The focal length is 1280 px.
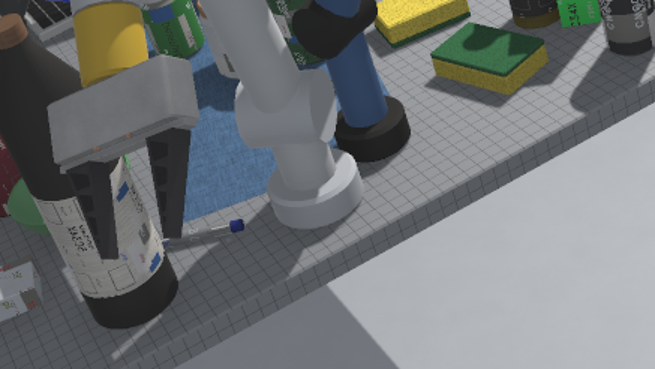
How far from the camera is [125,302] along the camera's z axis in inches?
46.15

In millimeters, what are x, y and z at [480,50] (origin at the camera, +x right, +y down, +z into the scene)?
(159, -140, 1345)

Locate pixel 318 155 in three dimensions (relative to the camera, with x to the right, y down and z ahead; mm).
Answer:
(-8, -27, 1207)

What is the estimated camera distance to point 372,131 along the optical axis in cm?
127.1

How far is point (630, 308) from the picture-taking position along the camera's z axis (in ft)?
6.630

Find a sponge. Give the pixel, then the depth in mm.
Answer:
[420,11], 1443 mm

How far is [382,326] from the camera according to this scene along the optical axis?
2140 mm

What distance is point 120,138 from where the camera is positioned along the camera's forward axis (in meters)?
0.933

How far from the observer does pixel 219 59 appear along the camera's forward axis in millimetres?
1485

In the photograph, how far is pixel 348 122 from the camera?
1.288m

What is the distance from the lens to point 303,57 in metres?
1.467
